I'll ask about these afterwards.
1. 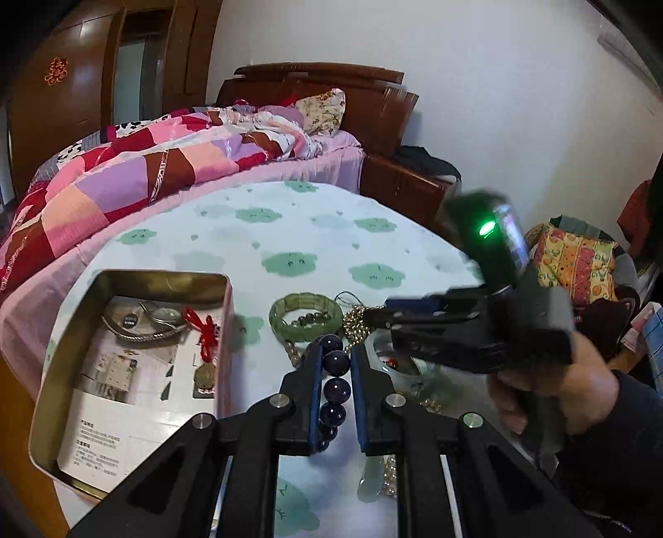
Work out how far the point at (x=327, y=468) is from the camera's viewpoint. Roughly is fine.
Approx. 14 centimetres.
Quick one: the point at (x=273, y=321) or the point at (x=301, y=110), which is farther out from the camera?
The point at (x=301, y=110).
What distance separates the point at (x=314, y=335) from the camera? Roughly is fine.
Approx. 21 centimetres.
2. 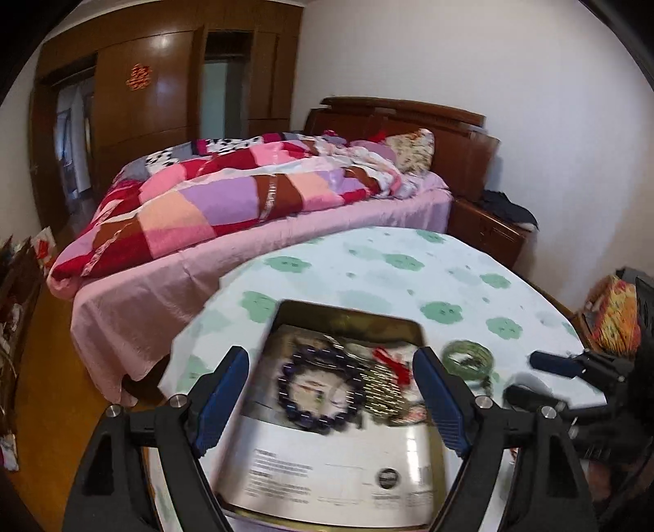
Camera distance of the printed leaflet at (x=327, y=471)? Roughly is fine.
Approx. 15 centimetres.
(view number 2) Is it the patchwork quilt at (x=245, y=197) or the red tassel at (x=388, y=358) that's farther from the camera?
The patchwork quilt.
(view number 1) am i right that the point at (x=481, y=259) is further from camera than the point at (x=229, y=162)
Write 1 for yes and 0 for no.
0
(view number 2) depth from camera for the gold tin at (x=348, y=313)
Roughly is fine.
Approx. 25 centimetres.
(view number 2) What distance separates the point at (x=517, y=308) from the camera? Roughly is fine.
Approx. 33 centimetres.
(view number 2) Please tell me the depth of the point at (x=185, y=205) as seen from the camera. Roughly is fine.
Approx. 64 centimetres.
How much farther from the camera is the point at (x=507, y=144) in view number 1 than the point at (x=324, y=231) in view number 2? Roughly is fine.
25 centimetres.
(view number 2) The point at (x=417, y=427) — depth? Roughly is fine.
Approx. 18 centimetres.
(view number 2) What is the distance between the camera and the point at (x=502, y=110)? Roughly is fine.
Approx. 110 centimetres.
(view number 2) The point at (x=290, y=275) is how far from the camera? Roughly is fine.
Approx. 34 centimetres.
